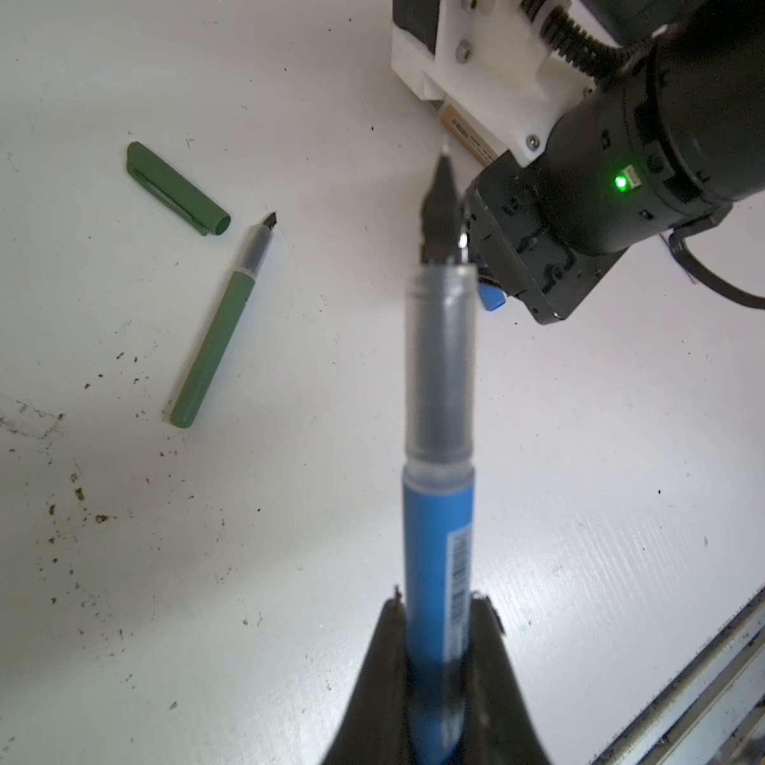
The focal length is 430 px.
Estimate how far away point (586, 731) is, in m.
0.240
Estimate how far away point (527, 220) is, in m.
0.176
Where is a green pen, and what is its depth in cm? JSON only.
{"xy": [240, 285], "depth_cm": 22.4}
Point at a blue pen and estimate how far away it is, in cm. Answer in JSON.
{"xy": [440, 707], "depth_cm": 7.4}
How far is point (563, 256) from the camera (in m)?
0.183
